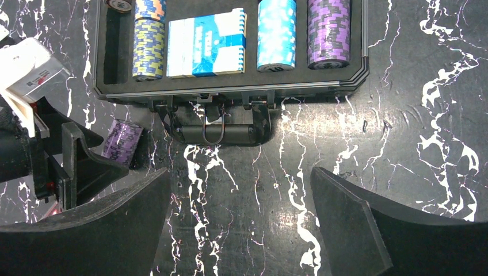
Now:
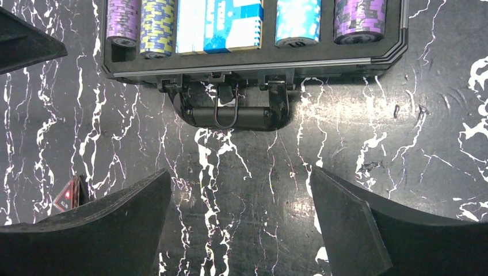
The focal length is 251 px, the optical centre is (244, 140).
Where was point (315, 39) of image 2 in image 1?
[292, 65]
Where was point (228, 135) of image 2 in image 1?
[215, 151]
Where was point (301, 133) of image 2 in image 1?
[283, 147]
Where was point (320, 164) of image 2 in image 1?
[301, 175]
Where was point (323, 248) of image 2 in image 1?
[307, 253]
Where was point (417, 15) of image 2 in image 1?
[377, 44]
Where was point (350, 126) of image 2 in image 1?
[326, 140]
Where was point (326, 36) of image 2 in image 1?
[301, 62]
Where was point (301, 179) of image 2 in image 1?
[284, 190]
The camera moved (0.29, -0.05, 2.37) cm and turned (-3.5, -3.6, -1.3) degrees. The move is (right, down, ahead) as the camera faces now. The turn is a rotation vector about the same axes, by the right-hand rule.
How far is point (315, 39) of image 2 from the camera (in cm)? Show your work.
Same point in image 1: (292, 65)
Lens distortion: small
With the camera's turn undone = (292, 65) rotated by (3.5, 3.6, 1.3) degrees = (312, 48)
Disparity in y = 48 - 39 = 9 px, too small to triangulate
Estimated depth ≈ 21.4 cm
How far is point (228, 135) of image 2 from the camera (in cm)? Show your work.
Same point in image 1: (215, 151)
Lens distortion: small
With the camera's turn undone = (215, 151) rotated by (3.5, 3.6, 1.3) degrees = (231, 135)
Disparity in x = 231 - 228 = 3 px, too small to triangulate
Estimated depth ≈ 30.6 cm
